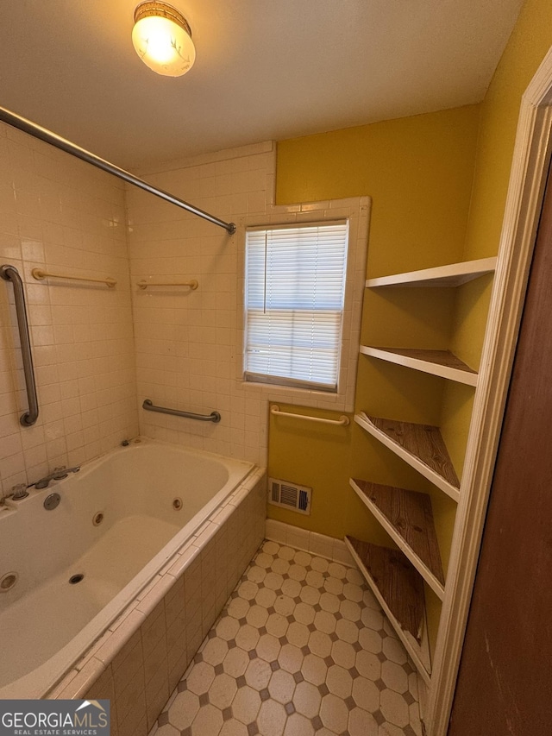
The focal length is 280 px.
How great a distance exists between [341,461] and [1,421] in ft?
5.92

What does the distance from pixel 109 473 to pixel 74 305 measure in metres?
1.10

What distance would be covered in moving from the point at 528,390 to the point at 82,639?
4.67 ft

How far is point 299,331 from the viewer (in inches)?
65.8

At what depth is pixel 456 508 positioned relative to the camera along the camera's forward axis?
938 millimetres

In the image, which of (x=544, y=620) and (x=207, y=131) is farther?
(x=207, y=131)

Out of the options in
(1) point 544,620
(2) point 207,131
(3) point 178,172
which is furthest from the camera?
(3) point 178,172

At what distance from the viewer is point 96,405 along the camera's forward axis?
6.06 feet

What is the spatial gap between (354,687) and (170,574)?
89 cm

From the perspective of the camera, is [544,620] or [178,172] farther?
[178,172]

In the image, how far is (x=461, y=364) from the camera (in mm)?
1037

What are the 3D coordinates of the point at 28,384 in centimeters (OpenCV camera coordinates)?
(-126, 8, 142)

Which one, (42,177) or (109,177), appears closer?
(42,177)

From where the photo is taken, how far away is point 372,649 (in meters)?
1.27

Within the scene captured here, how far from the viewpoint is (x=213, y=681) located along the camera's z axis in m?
1.14

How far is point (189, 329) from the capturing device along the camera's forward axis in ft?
6.19

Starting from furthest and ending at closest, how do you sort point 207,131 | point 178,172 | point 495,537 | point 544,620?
point 178,172 → point 207,131 → point 495,537 → point 544,620

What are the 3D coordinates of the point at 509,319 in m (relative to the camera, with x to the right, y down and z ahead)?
(0.60, -0.12, 0.71)

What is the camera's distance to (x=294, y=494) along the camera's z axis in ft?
5.91

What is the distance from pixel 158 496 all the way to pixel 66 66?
2.24m

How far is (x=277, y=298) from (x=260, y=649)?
5.75 ft

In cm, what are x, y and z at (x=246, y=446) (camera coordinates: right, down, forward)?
(-20, 53, 187)

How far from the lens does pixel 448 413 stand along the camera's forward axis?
1255 millimetres
